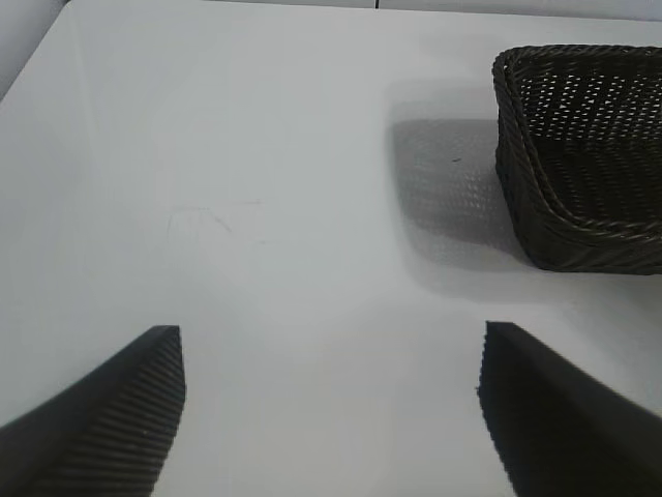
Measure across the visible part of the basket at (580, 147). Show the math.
Physical size ≈ 18.8 cm
Opposite edges: (577, 46), (577, 270)
Size in the image = 270 − 46 = 224 px
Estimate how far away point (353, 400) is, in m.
0.35
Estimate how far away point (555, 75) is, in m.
0.45
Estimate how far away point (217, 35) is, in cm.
60.9
